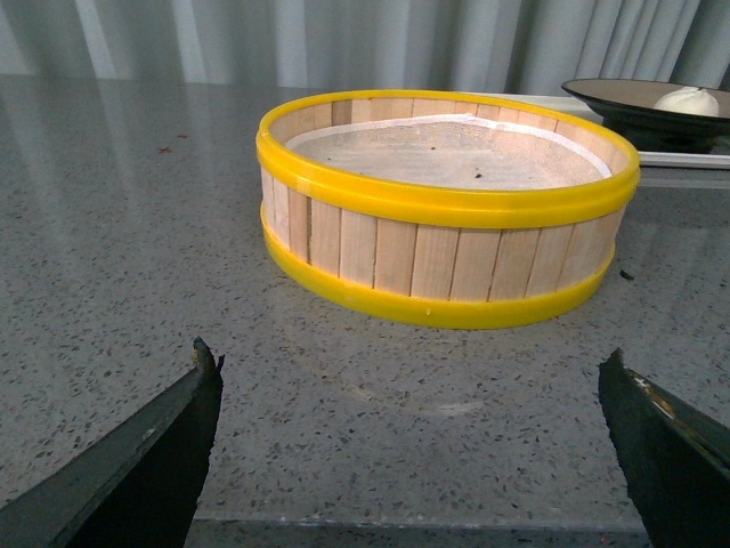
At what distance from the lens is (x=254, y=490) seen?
0.462 ft

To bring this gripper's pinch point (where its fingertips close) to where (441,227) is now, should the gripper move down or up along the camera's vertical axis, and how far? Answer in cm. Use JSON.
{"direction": "up", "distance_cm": 4.3}

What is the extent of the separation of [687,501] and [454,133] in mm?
333

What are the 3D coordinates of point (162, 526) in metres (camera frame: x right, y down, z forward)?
(-0.034, 0.042, 0.076)

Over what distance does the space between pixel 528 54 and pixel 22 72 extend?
79.8cm

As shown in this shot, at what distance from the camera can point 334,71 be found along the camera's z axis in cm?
73.1

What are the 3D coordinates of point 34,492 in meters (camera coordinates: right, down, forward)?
(-0.046, 0.029, 0.062)

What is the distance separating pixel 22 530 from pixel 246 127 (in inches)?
19.64

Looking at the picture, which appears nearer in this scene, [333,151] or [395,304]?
[395,304]

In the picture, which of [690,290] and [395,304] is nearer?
[395,304]

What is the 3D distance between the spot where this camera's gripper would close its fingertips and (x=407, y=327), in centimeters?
11.3

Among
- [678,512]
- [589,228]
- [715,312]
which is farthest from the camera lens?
[715,312]

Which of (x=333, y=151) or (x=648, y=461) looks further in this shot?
(x=333, y=151)

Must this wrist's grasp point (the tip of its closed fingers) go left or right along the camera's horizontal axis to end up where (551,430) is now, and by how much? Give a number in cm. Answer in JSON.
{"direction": "right", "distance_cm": 5.9}

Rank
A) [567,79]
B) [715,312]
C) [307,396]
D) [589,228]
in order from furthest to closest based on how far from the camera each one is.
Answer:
[567,79]
[715,312]
[589,228]
[307,396]

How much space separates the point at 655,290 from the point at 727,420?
0.093m

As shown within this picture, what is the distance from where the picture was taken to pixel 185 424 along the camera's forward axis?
0.266 feet

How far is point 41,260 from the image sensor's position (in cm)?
24.9

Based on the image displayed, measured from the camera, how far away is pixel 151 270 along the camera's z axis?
246 millimetres

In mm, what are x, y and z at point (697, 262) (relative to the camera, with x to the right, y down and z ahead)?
(208, -12, 282)

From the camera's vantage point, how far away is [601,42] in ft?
2.238

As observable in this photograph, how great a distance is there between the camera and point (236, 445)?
15.4cm

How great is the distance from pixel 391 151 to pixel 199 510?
0.927 feet

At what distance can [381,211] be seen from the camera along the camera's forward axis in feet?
0.618

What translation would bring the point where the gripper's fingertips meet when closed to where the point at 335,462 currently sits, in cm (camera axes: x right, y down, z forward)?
(-1.8, 3.9, 4.9)

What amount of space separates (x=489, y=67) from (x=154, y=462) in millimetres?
761

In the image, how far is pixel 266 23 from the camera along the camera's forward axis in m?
0.695
